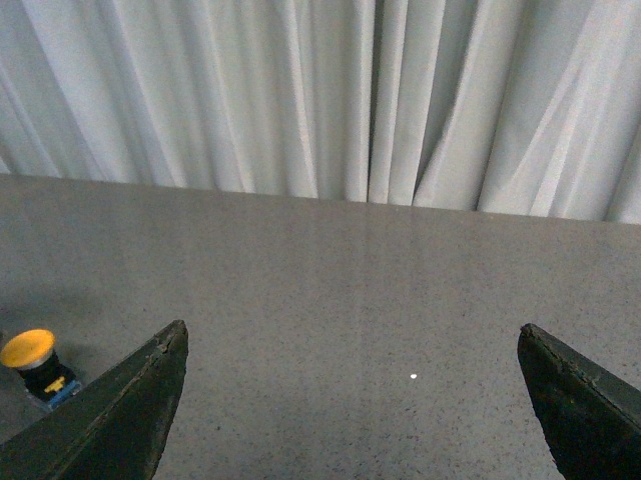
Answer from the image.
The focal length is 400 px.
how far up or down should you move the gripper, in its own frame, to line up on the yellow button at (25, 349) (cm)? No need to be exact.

Down: 16 cm

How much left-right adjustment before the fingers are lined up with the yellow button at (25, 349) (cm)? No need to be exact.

Left: 25 cm

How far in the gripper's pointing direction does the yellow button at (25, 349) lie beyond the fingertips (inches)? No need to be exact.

6 in

